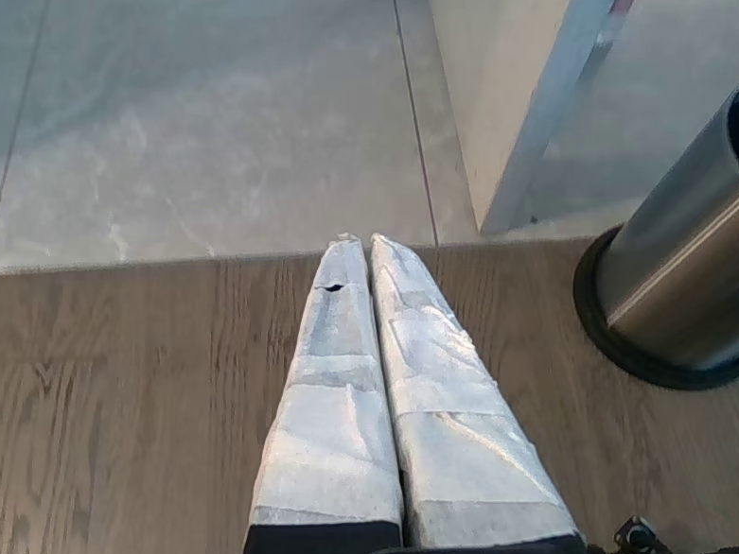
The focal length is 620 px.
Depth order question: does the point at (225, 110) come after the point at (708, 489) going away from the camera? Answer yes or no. yes
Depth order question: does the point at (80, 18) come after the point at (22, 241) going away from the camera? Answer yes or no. yes
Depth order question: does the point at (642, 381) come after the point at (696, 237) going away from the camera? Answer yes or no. yes
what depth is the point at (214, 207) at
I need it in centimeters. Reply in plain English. I'd say 84.5 centimetres.
